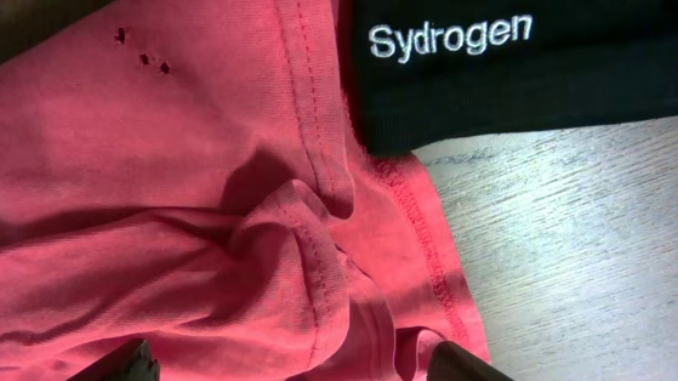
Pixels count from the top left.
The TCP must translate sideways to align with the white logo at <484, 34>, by 5.9 centimetres right.
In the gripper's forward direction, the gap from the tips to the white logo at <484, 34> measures 6.0 centimetres.
